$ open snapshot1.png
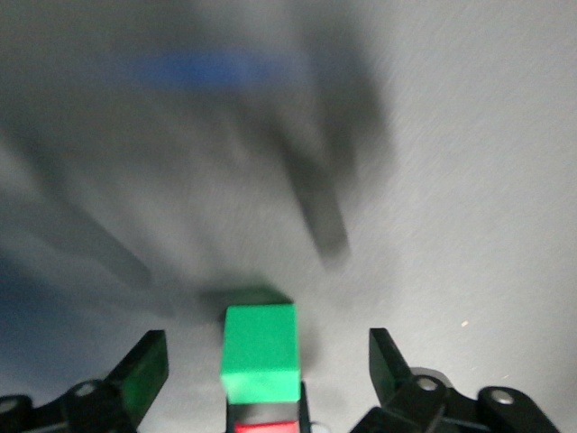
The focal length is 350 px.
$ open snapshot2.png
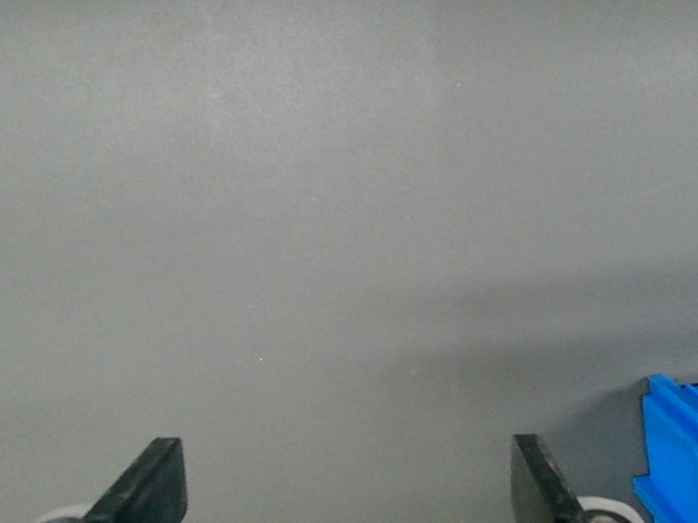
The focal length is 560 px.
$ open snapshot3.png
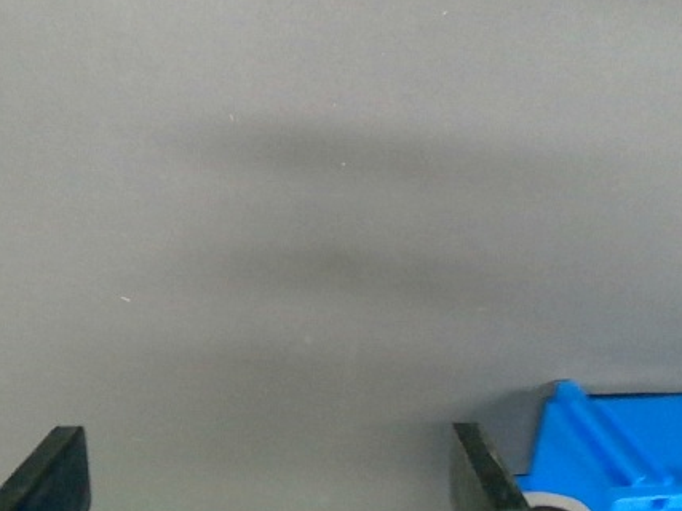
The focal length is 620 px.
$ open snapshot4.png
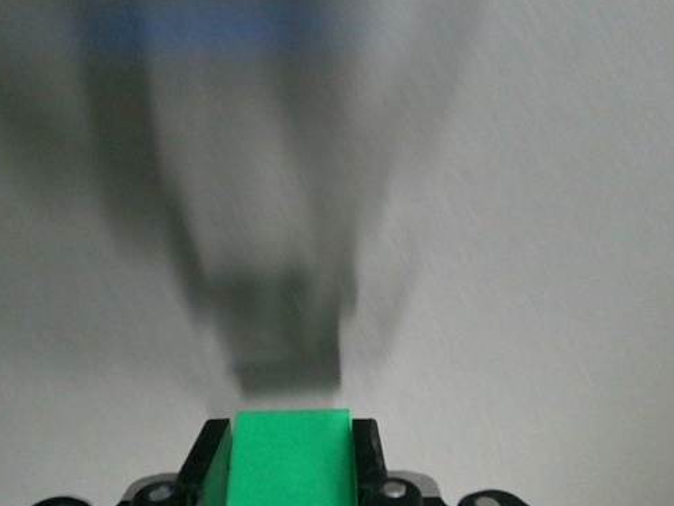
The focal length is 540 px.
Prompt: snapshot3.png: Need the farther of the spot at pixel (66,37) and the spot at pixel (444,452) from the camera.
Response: the spot at pixel (444,452)

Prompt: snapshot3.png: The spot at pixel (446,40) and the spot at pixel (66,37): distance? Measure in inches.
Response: about 10.9 in

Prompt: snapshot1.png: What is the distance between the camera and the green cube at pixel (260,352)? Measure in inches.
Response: about 5.9 in

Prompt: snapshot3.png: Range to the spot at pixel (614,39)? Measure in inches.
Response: about 19.0 in

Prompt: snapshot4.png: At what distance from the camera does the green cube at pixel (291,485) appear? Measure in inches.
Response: about 5.3 in

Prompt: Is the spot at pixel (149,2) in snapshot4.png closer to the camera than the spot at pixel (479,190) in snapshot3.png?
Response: yes

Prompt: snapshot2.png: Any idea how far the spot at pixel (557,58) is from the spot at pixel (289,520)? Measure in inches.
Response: about 21.9 in

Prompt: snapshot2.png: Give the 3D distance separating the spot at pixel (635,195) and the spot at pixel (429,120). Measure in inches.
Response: about 8.6 in

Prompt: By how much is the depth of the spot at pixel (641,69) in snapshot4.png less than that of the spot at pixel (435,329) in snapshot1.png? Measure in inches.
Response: 2.9 in

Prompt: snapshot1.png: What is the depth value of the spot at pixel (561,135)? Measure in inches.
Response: about 4.7 in

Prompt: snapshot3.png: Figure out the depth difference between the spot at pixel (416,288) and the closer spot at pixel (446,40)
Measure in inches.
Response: about 3.1 in

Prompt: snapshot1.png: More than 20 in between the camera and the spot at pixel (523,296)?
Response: no

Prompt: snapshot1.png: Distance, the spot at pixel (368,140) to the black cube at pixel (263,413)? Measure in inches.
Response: about 6.1 in

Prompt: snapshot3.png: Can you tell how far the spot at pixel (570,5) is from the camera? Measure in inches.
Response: about 18.4 in

